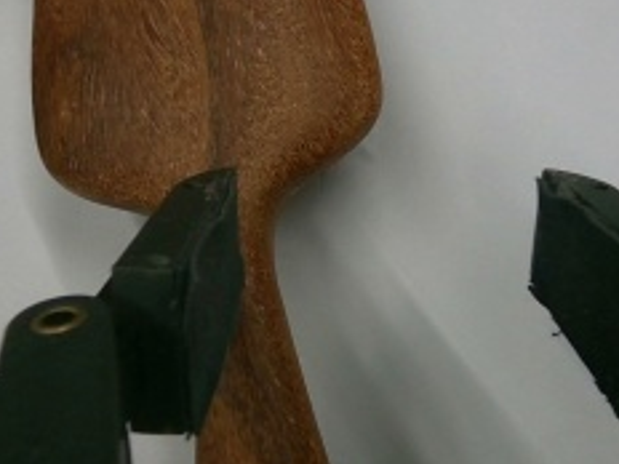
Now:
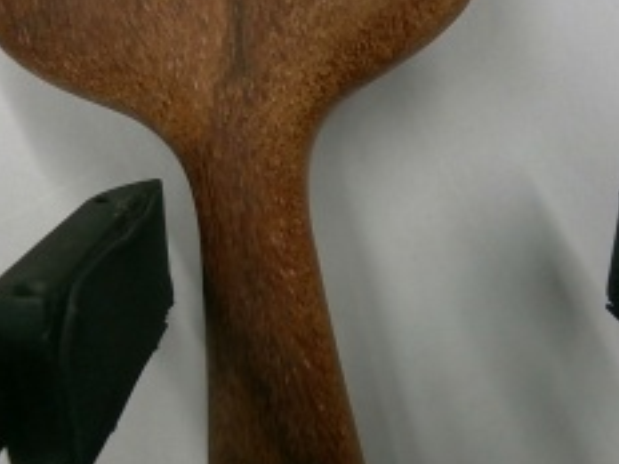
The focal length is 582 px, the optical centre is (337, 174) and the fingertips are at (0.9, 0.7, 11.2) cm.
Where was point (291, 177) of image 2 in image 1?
[257, 237]
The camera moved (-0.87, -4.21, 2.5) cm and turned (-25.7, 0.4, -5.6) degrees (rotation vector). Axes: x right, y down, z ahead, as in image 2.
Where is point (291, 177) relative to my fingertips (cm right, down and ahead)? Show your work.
Same point in image 1: (257, 237)
Lens distortion: small
Corrected for the turn = (257, 237) rotated by (25.7, -0.4, 5.6) degrees = (255, -41)
Shift in y = -41 − 177 = -218 px
Pixels from centre = -41 − 174 = -215 px
Depth = (focal length × move down − pixels from centre × move ahead) ÷ shift = (582 × (-4.21) − (-215) × 2.5) ÷ (-218) = (-2450.22 − (-537.5)) ÷ (-218) = -1912.72 ÷ (-218) = 8.8 cm
Right of the camera = (x − centre x) × depth ÷ focal length = (291 − 337) × 8.8 ÷ 582 = -0.7 cm
Down from the camera = (y − centre y) × depth ÷ focal length = (177 − 174) × 8.8 ÷ 582 = 0.0 cm
From the fingertips = (right, down, depth) − fingertips = (-0.7, 0.0, 8.8) − (0.9, 0.7, 11.2) = (-1.6, -0.7, -2.4) cm
Between the fingers? maybe
